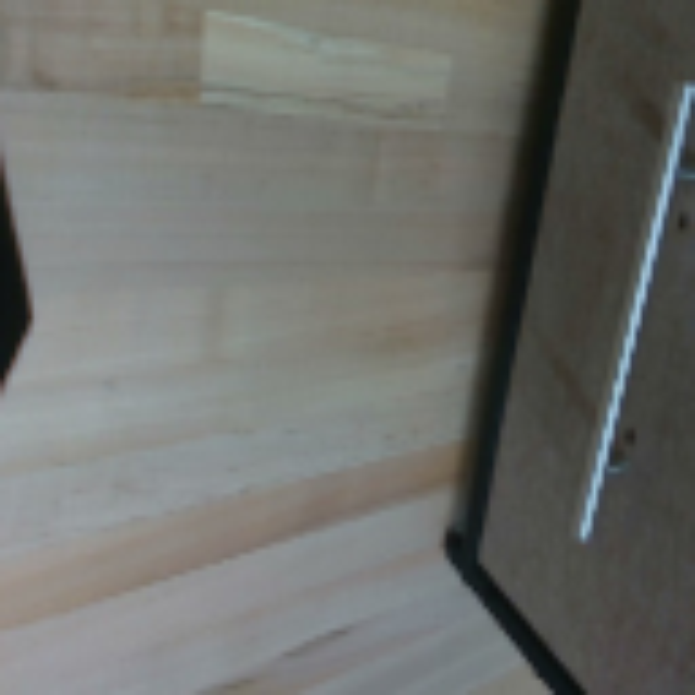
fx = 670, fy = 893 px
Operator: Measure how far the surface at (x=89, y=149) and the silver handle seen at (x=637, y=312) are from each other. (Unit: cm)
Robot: 34.0
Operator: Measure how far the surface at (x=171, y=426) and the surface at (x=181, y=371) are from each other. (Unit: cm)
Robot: 2.7
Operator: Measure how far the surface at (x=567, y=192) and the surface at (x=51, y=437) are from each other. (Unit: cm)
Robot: 35.6
